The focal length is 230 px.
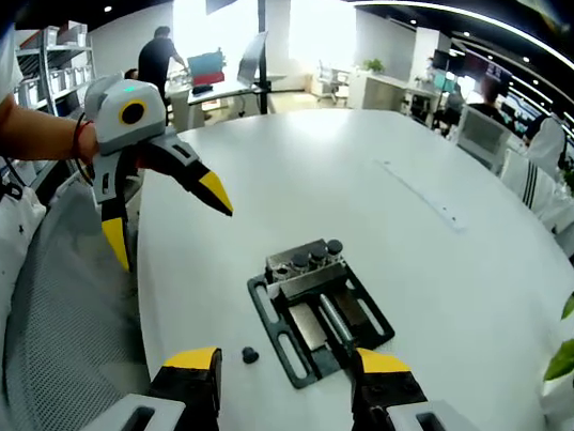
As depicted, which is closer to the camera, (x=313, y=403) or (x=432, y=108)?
(x=313, y=403)

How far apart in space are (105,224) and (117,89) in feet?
0.429

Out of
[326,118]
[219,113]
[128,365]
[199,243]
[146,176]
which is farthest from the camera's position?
[219,113]

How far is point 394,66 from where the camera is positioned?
352.5cm

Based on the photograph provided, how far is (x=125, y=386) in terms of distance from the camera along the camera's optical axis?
15.8 cm

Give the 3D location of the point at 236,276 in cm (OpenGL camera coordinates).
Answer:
(-6.8, -8.2, -29.4)

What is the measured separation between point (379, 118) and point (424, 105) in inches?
126.09

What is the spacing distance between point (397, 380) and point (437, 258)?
0.338 metres

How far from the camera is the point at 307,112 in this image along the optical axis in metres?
0.855

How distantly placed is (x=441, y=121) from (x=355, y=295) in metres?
3.995

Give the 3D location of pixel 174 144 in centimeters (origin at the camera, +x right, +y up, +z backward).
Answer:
(-12.1, 8.1, -22.1)

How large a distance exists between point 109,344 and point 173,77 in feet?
11.629

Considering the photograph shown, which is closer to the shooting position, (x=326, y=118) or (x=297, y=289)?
(x=297, y=289)

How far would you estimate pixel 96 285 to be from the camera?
228mm

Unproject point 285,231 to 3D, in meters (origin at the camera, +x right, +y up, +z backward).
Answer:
(-0.002, -0.025, -0.359)

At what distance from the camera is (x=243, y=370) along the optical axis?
20.0 centimetres

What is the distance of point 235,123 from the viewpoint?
74.3 cm

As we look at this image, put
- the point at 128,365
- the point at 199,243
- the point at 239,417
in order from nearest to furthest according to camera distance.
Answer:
the point at 239,417, the point at 128,365, the point at 199,243

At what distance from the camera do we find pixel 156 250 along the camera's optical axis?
32.1 centimetres

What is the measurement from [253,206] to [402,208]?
291 mm

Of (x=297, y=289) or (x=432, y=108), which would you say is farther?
(x=432, y=108)

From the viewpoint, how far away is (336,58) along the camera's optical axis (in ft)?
12.551

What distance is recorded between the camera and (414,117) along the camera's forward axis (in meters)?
3.166
